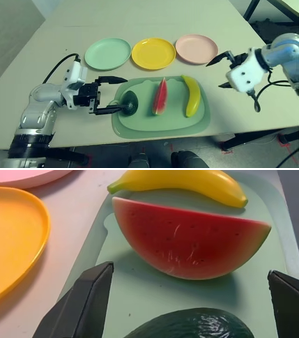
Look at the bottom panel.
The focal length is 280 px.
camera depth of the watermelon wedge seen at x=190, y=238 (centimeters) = 21.9
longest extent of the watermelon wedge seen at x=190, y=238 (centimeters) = 11.3
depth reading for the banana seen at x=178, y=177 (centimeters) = 33.8
